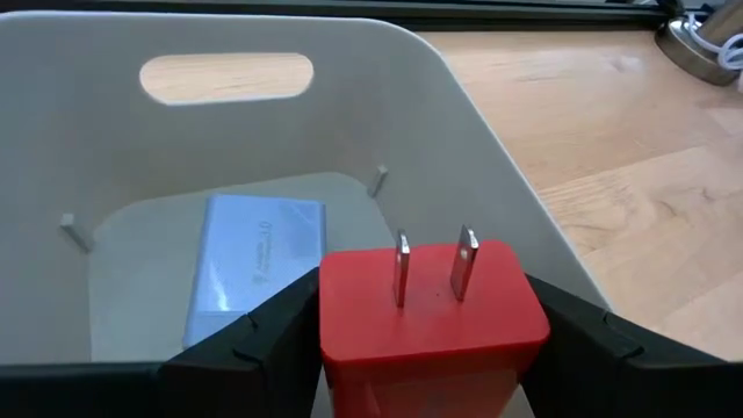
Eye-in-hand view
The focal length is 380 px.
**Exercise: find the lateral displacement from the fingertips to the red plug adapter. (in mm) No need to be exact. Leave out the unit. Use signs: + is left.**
-2

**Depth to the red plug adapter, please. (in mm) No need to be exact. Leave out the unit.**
74

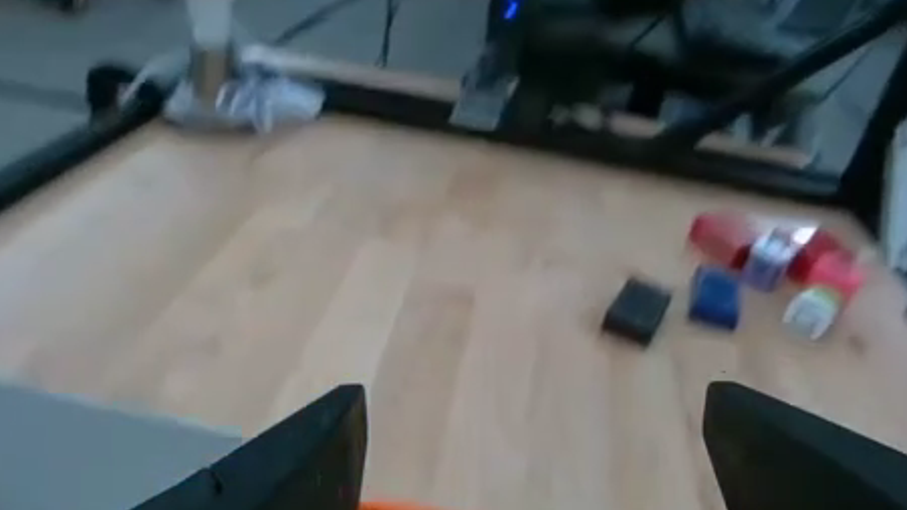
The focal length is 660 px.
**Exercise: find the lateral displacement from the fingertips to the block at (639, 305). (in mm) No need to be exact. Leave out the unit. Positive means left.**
-106

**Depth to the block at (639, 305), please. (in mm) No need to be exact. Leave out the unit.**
458

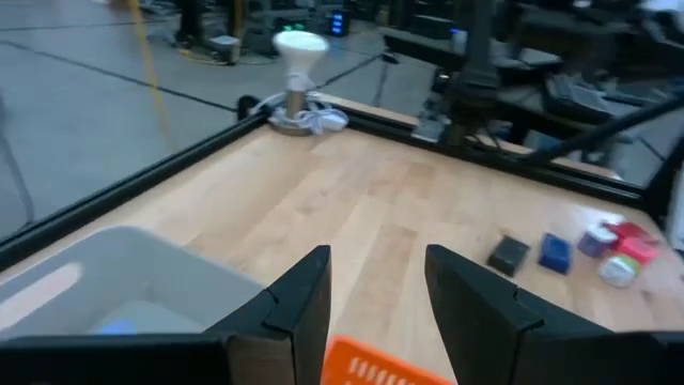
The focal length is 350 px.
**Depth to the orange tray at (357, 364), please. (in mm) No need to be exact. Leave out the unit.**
248

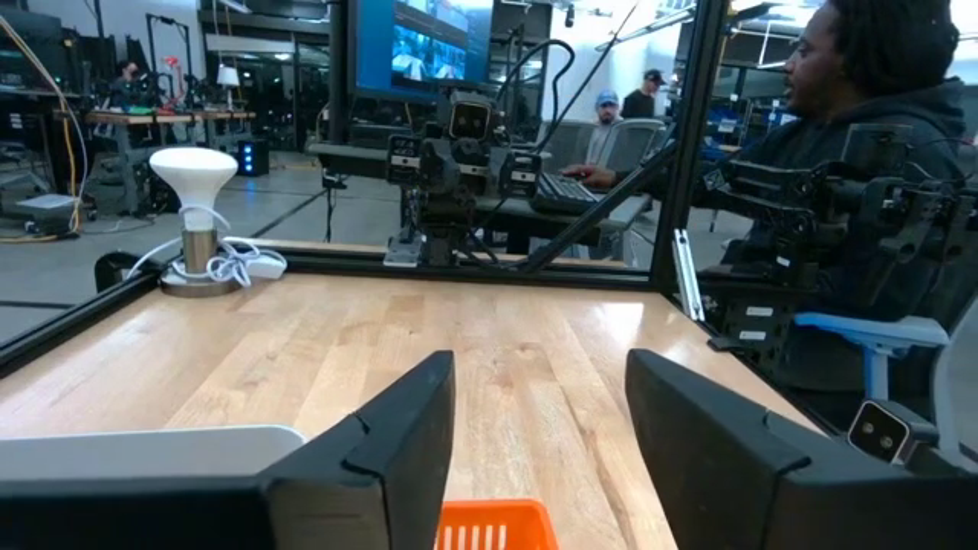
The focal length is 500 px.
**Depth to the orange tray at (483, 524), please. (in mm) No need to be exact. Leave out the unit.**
272

